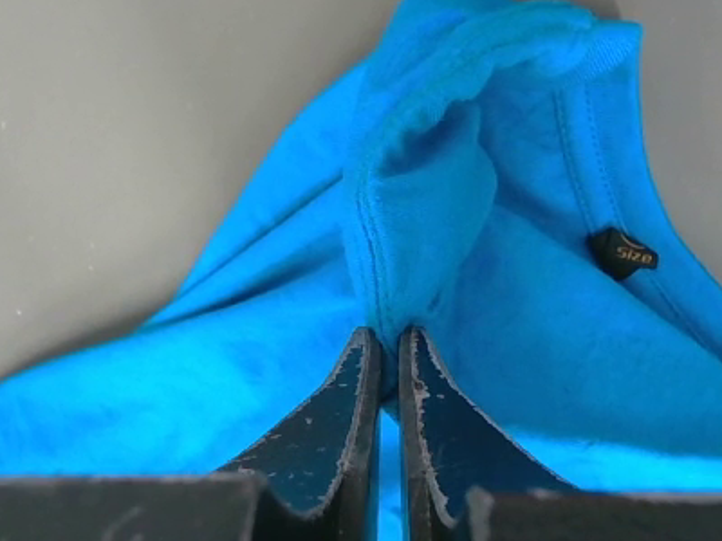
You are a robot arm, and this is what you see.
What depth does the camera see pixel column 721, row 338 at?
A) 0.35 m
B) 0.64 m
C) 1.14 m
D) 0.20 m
D)
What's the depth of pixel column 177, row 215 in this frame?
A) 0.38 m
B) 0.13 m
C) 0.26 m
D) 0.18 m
C)
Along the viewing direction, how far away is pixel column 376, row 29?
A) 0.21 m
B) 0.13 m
A)
